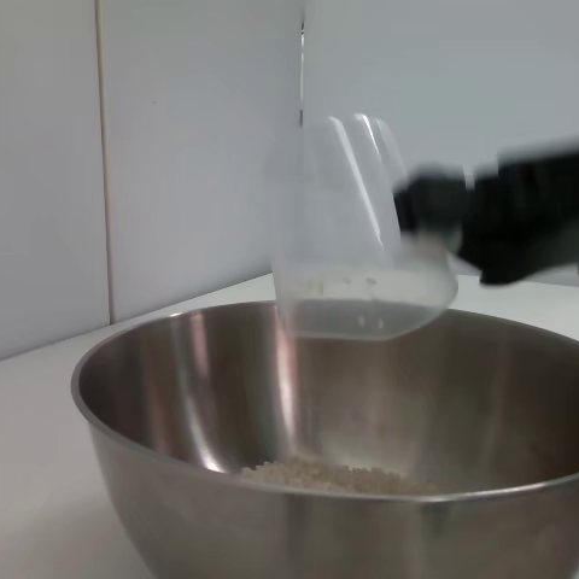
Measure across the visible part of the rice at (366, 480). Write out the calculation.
Real size ≈ 9.2 cm
Endpoints: (253, 468), (436, 489)
Size in pixels = √((436 - 253)² + (489 - 468)²) = 184 px
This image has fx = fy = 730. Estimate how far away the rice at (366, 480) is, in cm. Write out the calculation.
Depth = focal length × real size / size in pixels = 730 × 9.2 / 184 = 36.5 cm
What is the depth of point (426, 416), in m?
0.375
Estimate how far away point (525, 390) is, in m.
0.338
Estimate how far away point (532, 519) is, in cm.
20.5
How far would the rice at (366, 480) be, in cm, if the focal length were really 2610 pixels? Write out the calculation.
Depth = focal length × real size / size in pixels = 2610 × 9.2 / 184 = 130.5 cm
